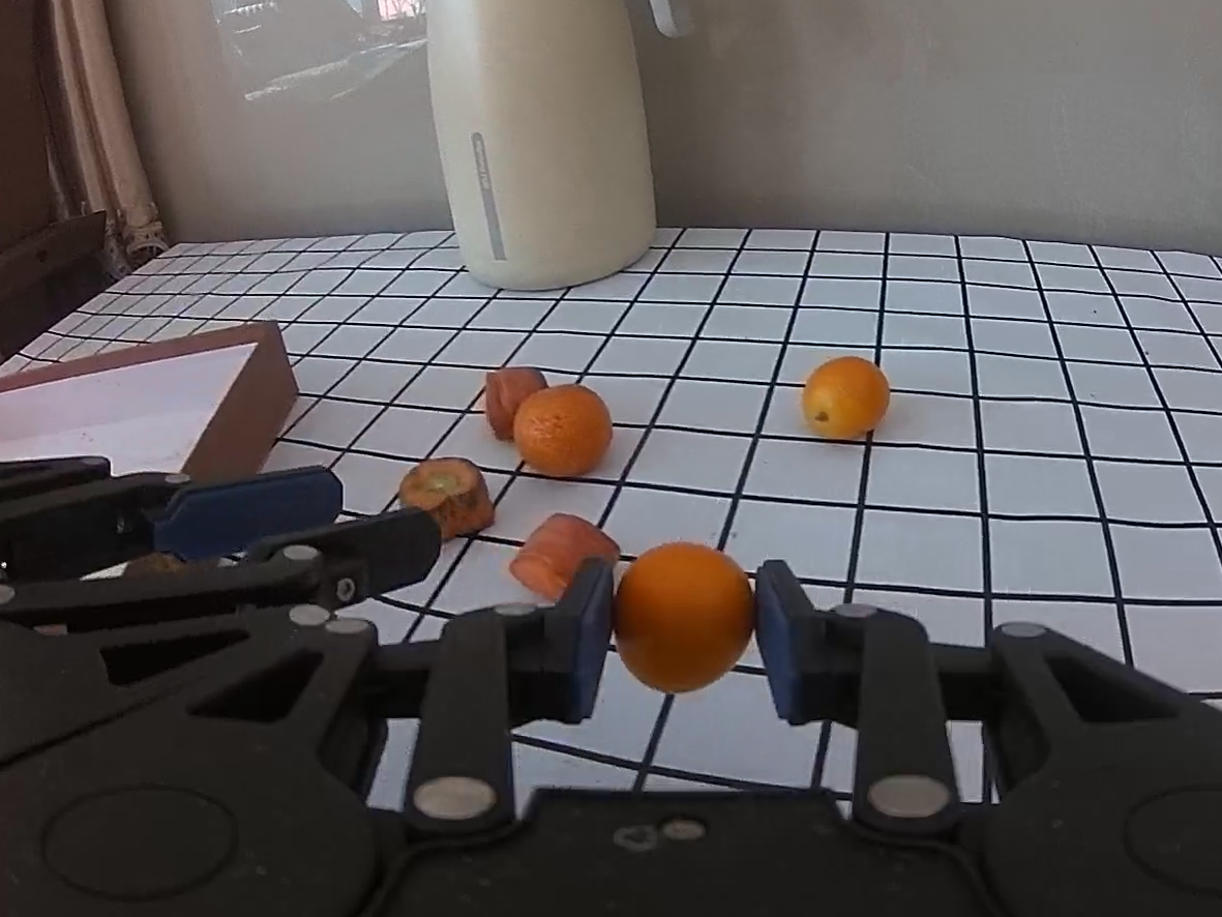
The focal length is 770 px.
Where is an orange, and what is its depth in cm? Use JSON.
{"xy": [683, 615], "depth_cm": 12.9}
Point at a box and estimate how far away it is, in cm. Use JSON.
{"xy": [114, 395], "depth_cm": 36.9}
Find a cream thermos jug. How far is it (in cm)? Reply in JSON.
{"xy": [539, 115], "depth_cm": 41.3}
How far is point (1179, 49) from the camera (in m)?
0.398
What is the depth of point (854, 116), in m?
0.494
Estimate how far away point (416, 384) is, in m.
0.389
